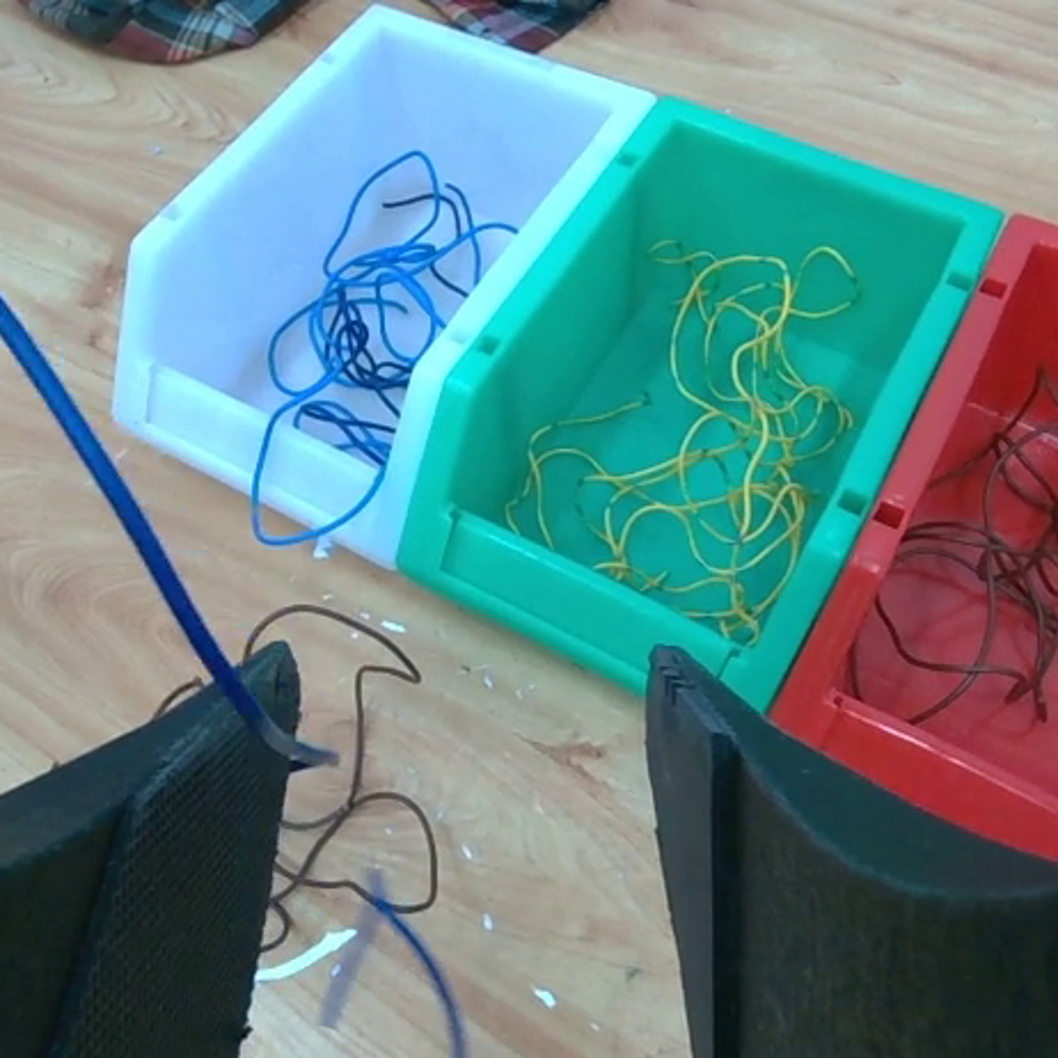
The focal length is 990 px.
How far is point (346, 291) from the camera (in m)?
0.39
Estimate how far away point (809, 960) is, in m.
0.07
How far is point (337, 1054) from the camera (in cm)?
27.3
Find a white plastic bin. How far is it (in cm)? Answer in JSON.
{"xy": [518, 124], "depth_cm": 36.6}
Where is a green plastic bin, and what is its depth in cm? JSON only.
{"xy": [713, 184], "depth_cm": 34.1}
